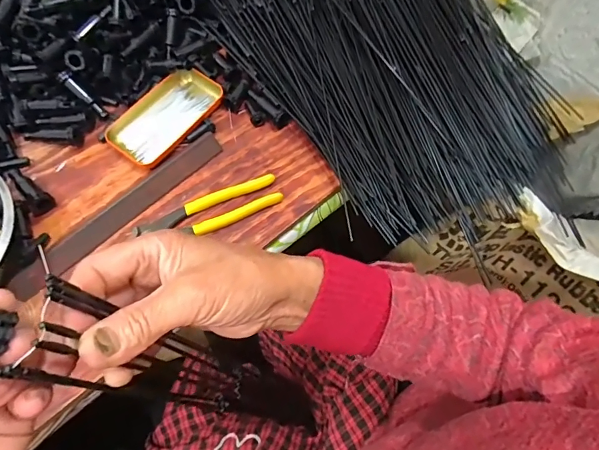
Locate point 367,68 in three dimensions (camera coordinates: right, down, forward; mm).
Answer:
(88, -202, 521)

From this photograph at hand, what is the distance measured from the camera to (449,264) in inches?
29.23

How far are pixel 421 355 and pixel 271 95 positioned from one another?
0.368 meters

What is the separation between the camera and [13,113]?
523 millimetres

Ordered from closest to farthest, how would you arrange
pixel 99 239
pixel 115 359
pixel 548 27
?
pixel 115 359 < pixel 99 239 < pixel 548 27

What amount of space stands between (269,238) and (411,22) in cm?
34.9

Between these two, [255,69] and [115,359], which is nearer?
[115,359]

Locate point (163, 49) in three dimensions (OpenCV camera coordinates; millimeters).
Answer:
(-183, -238, 560)

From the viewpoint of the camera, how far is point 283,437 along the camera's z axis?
53.1 centimetres

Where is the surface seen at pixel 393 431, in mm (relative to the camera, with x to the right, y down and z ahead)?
(103, 224, 454)

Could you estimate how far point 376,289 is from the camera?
29.1 cm

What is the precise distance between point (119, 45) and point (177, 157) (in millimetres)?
184

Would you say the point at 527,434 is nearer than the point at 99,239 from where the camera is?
Yes

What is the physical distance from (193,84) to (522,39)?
494mm

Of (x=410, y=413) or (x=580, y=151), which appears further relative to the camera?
(x=580, y=151)

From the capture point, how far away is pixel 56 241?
46.6 centimetres

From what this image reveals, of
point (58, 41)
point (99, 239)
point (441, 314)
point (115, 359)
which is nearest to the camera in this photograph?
point (115, 359)

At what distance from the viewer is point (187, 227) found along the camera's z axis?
0.475m

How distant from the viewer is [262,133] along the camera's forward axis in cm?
52.8

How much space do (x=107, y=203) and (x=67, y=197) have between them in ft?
0.174

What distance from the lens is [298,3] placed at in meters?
0.538

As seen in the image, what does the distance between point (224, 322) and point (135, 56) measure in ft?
1.503

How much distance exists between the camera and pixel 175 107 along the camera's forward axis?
549 millimetres
